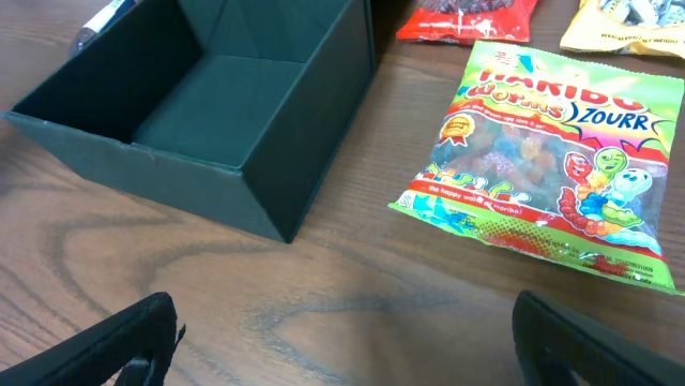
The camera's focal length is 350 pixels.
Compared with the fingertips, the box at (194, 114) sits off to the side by 0.14 m left.
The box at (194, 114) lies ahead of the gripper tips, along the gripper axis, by 0.25 m.
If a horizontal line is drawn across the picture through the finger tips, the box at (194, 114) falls above it.
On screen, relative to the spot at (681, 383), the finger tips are higher.
